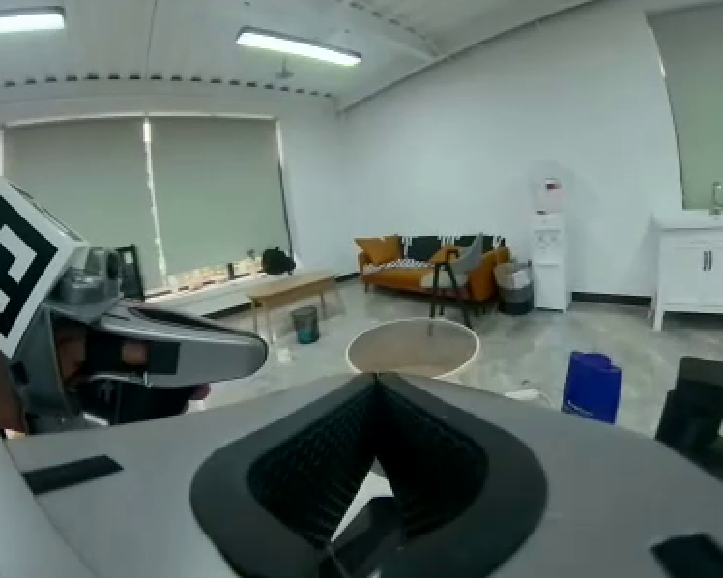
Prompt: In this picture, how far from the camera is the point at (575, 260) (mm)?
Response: 2254 millimeters

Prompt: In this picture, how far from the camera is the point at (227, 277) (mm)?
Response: 3572 millimeters

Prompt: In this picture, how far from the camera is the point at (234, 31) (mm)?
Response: 1855 millimeters

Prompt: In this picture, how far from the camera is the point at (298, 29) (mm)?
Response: 1979 millimeters

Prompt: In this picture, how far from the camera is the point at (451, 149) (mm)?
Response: 2844 millimeters

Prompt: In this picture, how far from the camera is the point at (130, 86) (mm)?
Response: 2217 millimeters

